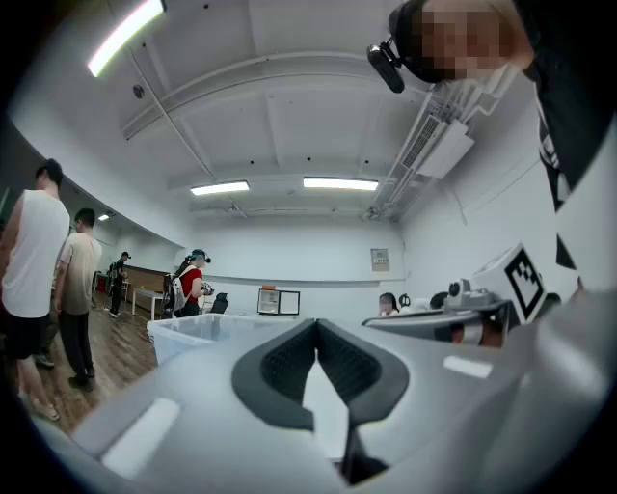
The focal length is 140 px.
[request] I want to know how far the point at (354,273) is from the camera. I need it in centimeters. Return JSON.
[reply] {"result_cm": 300}
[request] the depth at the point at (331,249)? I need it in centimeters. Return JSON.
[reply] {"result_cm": 316}
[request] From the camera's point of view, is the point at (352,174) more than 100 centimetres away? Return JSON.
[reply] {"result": true}
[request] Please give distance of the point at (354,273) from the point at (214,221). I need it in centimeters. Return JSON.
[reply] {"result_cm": 373}
